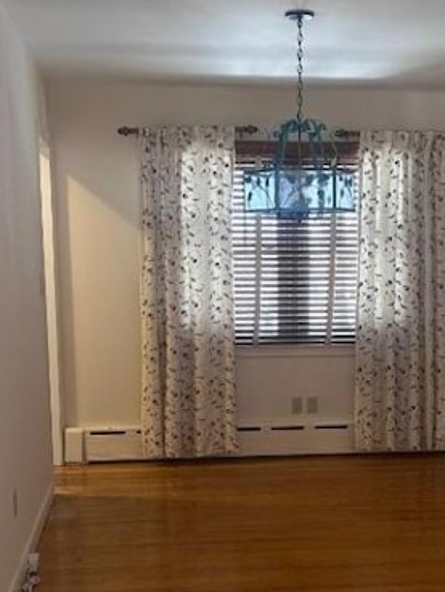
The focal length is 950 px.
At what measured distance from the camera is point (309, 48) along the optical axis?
5070 mm

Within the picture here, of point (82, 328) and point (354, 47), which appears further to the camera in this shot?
point (82, 328)

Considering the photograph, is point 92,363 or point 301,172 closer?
point 301,172

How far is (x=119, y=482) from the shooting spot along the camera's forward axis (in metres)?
5.82

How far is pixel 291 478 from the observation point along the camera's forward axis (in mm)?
5834

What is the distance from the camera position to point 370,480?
577 centimetres

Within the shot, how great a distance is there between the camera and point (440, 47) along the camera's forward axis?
499 cm

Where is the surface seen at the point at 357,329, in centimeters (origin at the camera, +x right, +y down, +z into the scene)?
(91, 23, 640)

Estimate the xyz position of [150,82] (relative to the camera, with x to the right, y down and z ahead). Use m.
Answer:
(-0.44, -1.31, 6.21)

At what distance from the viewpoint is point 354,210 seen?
19.8ft

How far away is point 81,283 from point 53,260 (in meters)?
0.23

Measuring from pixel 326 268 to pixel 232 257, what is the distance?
0.65m

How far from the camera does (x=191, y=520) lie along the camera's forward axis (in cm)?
495

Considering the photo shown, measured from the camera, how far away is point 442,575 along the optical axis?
4.01 m

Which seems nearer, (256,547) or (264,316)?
(256,547)

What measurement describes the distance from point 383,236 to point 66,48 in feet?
7.83

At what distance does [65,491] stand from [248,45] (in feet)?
8.87

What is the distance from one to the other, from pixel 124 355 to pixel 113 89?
169 cm

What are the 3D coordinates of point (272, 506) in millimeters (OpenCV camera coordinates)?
(275, 1171, 5204)

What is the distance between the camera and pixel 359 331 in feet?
20.9

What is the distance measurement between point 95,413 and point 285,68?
2506mm
